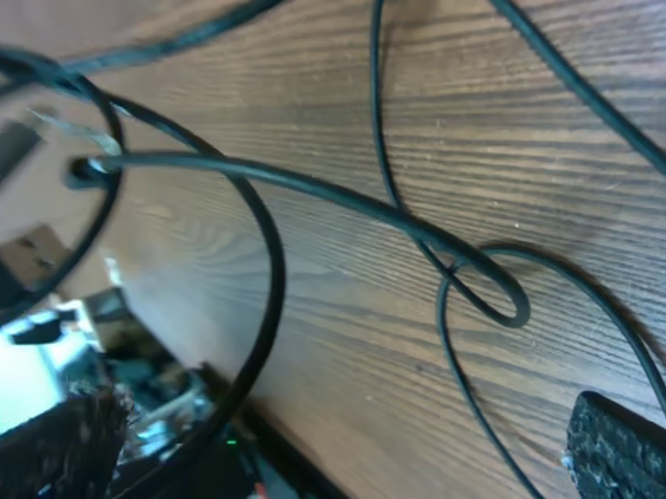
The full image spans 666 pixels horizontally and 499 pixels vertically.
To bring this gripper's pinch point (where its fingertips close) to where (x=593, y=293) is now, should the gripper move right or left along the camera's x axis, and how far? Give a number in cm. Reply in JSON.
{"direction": "right", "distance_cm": 7.6}

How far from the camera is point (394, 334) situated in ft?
0.75

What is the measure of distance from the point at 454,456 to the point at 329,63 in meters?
0.20

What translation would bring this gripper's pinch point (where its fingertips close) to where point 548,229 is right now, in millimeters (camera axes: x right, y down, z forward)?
(65, -41, 47)

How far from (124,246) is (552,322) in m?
0.70

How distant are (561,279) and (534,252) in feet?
0.04

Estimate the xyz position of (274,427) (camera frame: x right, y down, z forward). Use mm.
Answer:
(-56, 170, 432)

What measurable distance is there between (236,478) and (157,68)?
0.36 m

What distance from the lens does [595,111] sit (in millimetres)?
119

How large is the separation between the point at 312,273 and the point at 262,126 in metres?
0.09

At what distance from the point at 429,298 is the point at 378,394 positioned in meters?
0.09

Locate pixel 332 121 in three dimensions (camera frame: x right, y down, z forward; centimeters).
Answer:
(0.0, -6.0, 20.9)

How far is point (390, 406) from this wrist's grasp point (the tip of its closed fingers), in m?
0.17

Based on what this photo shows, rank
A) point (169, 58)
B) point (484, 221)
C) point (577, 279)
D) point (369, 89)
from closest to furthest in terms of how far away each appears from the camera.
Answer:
point (577, 279) → point (484, 221) → point (369, 89) → point (169, 58)

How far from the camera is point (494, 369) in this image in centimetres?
18.1

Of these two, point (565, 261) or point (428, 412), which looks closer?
point (565, 261)

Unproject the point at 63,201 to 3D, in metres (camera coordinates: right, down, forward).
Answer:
(-0.457, -0.081, 0.779)

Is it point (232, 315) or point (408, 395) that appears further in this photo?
point (232, 315)

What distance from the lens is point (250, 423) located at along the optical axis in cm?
44.9

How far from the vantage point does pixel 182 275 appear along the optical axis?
504 millimetres

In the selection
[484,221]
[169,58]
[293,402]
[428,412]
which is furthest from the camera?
[293,402]

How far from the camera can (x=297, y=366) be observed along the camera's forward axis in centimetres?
34.0

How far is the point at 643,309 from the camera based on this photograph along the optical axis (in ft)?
0.42

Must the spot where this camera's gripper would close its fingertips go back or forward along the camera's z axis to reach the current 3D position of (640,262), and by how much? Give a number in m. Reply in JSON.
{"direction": "forward", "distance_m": 0.028}

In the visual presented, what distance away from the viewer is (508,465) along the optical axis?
7.60 inches

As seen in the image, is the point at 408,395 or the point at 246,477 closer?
the point at 408,395

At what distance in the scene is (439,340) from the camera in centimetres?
20.3
